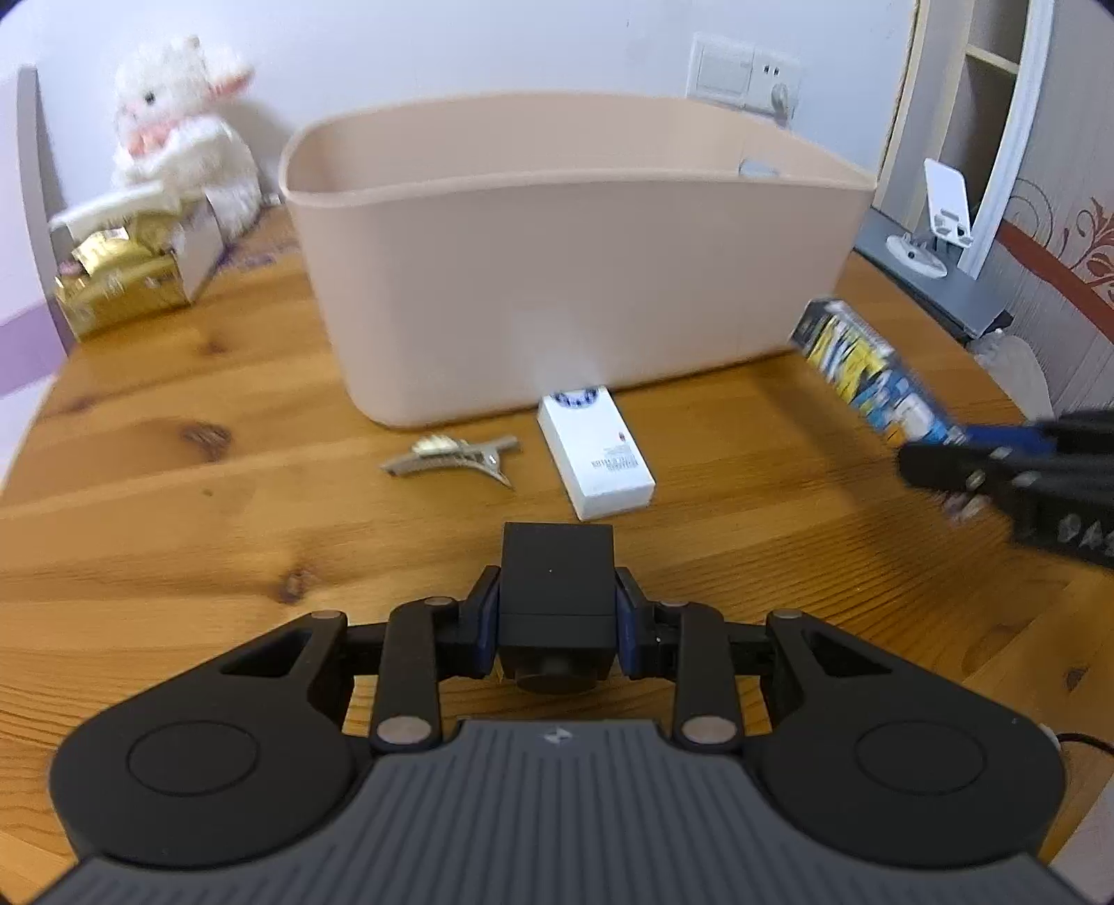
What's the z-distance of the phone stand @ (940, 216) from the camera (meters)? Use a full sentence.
The phone stand @ (940, 216) has a depth from the camera of 0.466 m.

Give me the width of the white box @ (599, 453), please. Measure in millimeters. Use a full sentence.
The real width of the white box @ (599, 453) is roughly 35 mm.

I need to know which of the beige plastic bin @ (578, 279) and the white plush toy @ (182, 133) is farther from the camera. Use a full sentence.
Seen from the camera, of the beige plastic bin @ (578, 279) and the white plush toy @ (182, 133) the further one is the white plush toy.

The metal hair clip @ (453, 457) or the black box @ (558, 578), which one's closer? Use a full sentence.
In the depth comparison of the black box @ (558, 578) and the metal hair clip @ (453, 457), the closer one is the black box.

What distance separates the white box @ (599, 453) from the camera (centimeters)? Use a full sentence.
The depth of the white box @ (599, 453) is 21.6 cm.

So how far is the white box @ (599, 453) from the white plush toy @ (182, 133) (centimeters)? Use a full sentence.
The actual distance between the white box @ (599, 453) and the white plush toy @ (182, 133) is close to 45.7 cm.

